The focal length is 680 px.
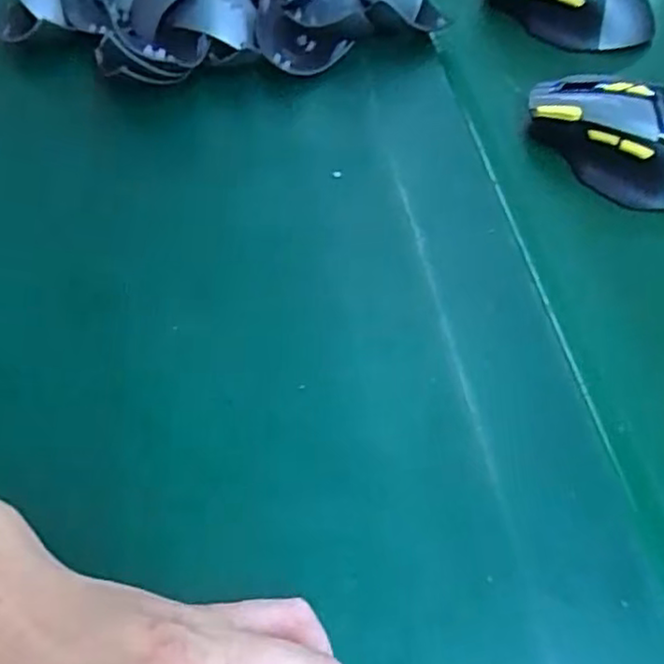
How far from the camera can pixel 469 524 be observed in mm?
275

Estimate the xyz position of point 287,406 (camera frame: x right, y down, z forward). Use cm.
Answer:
(-2.0, 3.3, 30.7)

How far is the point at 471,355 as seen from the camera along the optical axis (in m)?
0.316

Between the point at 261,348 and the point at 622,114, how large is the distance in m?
0.233

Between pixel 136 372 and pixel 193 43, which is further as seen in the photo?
pixel 193 43

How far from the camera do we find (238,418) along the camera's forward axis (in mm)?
304

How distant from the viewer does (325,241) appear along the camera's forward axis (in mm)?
359

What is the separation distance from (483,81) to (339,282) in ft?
0.609

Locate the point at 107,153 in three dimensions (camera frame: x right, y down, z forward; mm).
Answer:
(-136, -108, 411)

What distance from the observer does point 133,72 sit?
16.05 inches

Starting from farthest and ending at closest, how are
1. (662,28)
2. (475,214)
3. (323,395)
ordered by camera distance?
(662,28) > (475,214) > (323,395)

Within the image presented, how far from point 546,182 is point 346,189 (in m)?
0.113

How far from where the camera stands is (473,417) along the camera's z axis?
29.8 centimetres

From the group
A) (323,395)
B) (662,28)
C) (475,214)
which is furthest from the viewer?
(662,28)

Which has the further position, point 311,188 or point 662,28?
point 662,28

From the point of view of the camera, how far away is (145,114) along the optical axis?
41.8cm

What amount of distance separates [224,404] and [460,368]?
10.8 centimetres

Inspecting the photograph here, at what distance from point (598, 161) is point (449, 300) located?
12.7cm

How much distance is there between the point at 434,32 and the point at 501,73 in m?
0.052

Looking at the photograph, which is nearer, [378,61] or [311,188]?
[311,188]

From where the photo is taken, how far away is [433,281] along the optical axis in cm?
33.9

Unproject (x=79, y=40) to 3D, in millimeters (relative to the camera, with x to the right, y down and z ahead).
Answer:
(-161, -186, 432)

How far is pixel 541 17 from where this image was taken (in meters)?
0.457
